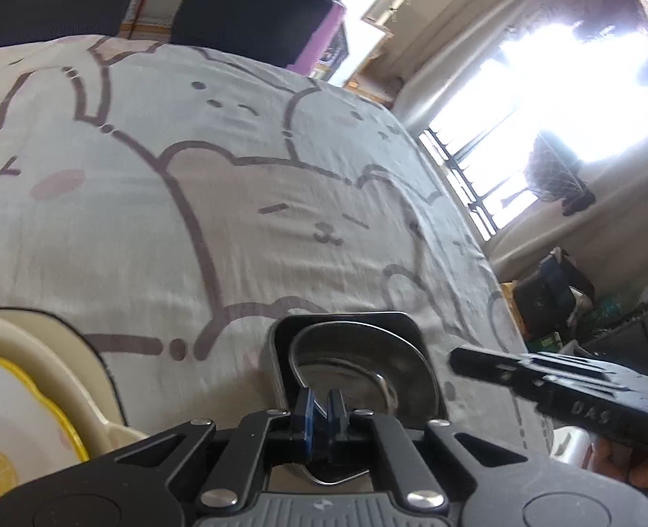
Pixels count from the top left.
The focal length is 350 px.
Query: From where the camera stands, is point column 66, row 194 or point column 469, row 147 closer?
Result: point column 66, row 194
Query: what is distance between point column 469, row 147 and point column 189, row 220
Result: About 282.8 centimeters apart.
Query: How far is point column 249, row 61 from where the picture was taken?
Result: I'd estimate 49.3 centimeters.
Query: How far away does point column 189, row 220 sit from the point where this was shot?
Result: It's roughly 27.4 centimeters from the lens.
